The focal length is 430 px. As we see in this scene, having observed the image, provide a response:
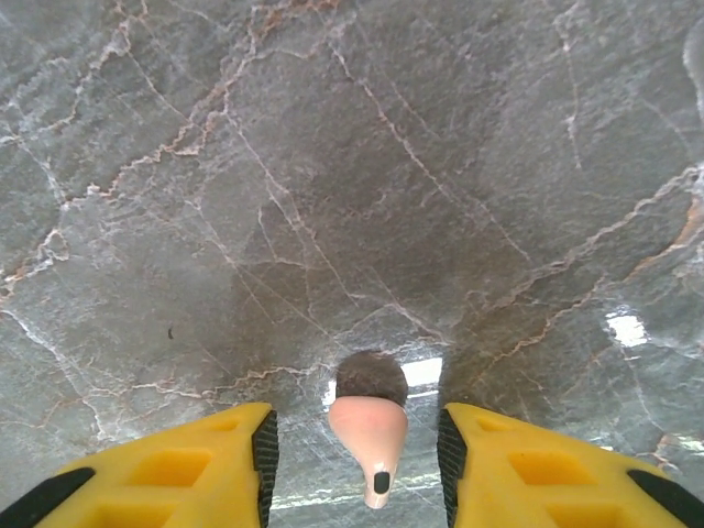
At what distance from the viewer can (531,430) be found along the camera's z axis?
2.96 inches

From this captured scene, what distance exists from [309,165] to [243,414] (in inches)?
1.91

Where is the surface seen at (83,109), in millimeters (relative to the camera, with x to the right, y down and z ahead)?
(-49, -27, 77)

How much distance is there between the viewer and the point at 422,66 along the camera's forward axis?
6.8 centimetres

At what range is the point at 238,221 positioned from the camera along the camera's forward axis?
0.268 ft

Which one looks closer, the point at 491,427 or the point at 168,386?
the point at 491,427

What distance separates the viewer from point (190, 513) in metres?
0.05

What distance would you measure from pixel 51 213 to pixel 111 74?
0.105 feet

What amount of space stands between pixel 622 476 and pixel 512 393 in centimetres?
2.9

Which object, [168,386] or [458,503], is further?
[168,386]

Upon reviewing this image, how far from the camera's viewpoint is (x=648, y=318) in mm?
80

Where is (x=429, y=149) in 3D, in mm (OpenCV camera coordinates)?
(12, -19, 73)

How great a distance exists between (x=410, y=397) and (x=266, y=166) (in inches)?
2.22

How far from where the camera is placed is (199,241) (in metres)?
0.08

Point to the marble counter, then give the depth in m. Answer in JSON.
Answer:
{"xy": [329, 165], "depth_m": 0.076}

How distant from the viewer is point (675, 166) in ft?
0.23

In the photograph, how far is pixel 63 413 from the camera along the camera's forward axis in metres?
0.11
